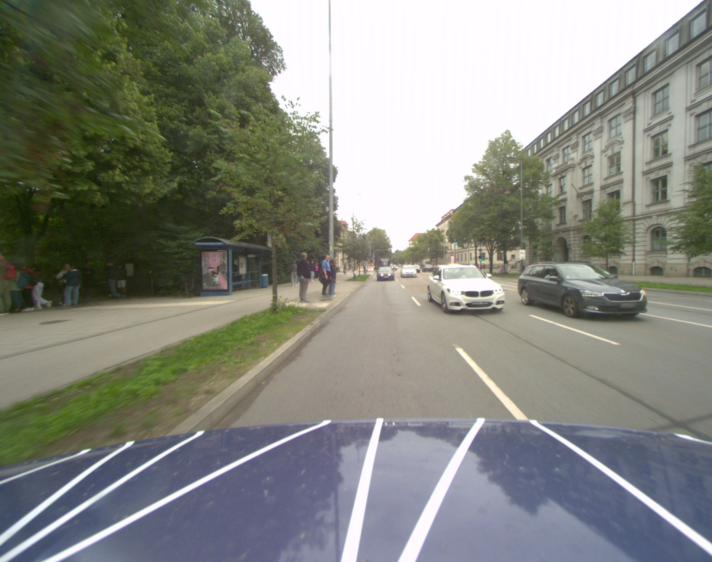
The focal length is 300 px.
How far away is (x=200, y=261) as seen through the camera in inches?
551

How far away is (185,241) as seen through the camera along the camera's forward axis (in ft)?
47.6

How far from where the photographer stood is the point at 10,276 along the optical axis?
9.41 meters

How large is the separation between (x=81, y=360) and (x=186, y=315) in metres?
4.09

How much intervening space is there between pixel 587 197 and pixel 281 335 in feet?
142

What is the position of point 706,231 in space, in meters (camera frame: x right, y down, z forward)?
(18.28, -2.54, 13.93)

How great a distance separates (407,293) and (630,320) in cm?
907

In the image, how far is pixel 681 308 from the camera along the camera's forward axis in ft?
26.6

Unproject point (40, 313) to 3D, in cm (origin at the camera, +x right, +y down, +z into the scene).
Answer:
(-1091, 111, 1152)

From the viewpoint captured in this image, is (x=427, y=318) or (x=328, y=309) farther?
(x=328, y=309)

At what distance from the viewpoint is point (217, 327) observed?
734 centimetres

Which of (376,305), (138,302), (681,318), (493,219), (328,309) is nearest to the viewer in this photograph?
(681,318)

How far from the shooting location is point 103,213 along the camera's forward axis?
1724 centimetres

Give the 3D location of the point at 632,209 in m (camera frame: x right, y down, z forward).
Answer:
(28.16, -7.27, 27.72)

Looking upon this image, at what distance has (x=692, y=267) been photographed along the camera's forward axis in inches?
886

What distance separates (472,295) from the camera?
9232 mm

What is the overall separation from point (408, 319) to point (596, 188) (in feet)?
127

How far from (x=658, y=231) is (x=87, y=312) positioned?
4284cm

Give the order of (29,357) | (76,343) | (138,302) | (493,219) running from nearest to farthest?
(29,357) → (76,343) → (138,302) → (493,219)

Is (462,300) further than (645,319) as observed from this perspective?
Yes

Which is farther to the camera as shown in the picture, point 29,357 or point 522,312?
point 522,312

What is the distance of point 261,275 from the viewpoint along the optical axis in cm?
2206

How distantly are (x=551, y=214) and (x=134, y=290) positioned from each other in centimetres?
4387
